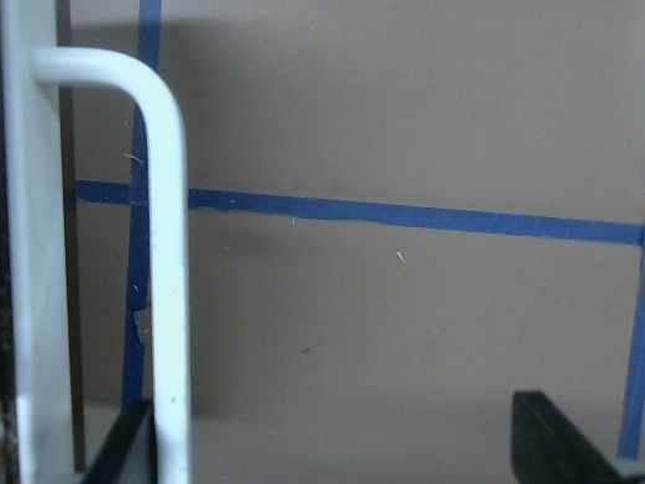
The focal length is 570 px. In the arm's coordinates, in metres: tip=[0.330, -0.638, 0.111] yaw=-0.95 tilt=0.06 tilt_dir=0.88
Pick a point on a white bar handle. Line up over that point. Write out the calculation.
White bar handle: at (171, 273)
Going straight down, the gripper lands at: (320, 313)
Gap right in the picture ≈ -0.037 m
Gap up in the picture ≈ 0.044 m
Picture right, in the arm's axes = (cos(yaw), sin(yaw)) = (cos(-0.95), sin(-0.95)) = (0.582, -0.813)
Picture up, in the arm's axes = (-sin(yaw), cos(yaw)) = (0.813, 0.582)
Move = gap right · picture right + gap up · picture up = -0.037 · (0.582, -0.813) + 0.044 · (0.813, 0.582) = (0.014, 0.056) m
Goal = tip + move = (0.330, -0.638) + (0.014, 0.056) = (0.344, -0.582) m
Length of the move = √(0.014² + 0.056²) = 0.058 m
Lined up before the move (within 0.02 m)? 0.058 ≥ 0.02, so no
